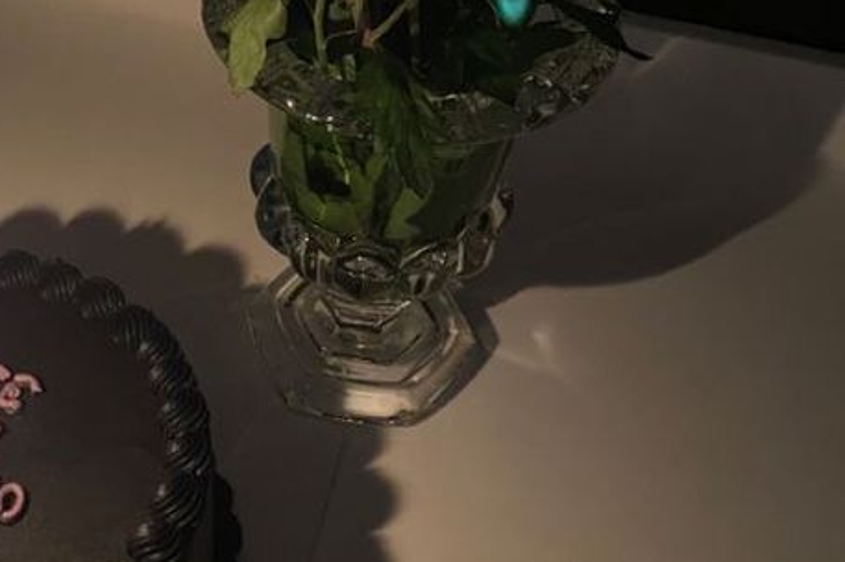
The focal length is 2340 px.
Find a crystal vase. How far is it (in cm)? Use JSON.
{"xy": [385, 230], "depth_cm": 71.0}
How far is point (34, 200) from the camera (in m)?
0.851
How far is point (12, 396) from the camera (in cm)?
69.6
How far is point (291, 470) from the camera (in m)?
0.765
